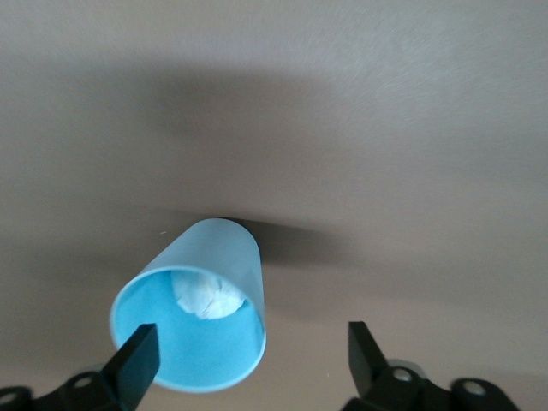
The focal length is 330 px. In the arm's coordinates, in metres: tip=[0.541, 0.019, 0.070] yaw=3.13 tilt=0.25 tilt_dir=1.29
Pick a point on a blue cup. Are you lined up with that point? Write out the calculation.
Blue cup: at (208, 355)
Where the gripper would land: (266, 258)
Offset right in the picture ≈ -0.029 m
Offset up in the picture ≈ -0.031 m
Picture right, in the arm's axes = (cos(yaw), sin(yaw)) = (cos(3.13), sin(3.13)) = (-1.000, 0.012)
Picture up, in the arm's axes = (-sin(yaw), cos(yaw)) = (-0.012, -1.000)
Move = offset right × picture right + offset up × picture up = -0.029 × (-1.000, 0.012) + (-0.031) × (-0.012, -1.000) = (0.029, 0.031) m
New position = tip + move = (0.541, 0.019) + (0.029, 0.031) = (0.570, 0.050) m
Length of the move = √(0.029² + 0.031²) = 0.042 m
Lined up (within 0.02 m)? 0.042 ≥ 0.02, so no
